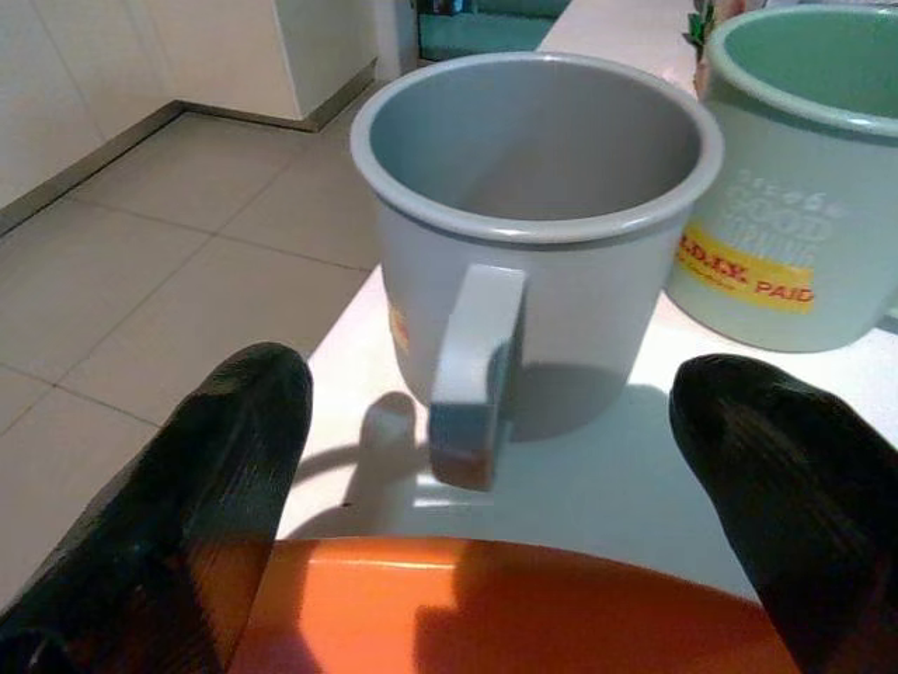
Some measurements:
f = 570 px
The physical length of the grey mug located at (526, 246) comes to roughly 104 mm.
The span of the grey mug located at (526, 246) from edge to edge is 70 mm.
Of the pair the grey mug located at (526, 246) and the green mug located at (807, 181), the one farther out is the green mug.
